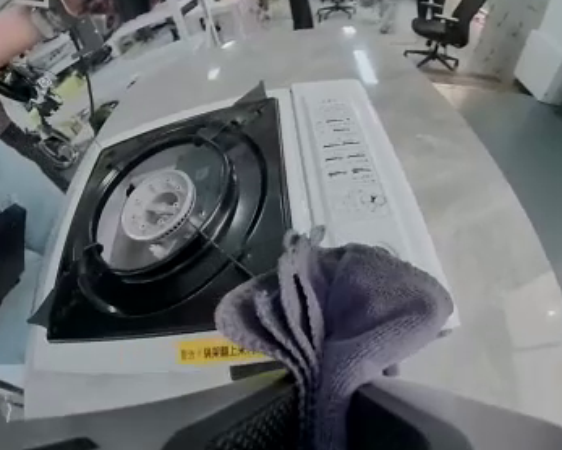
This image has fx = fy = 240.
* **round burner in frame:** 1
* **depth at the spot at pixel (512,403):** 12 cm
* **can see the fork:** 0
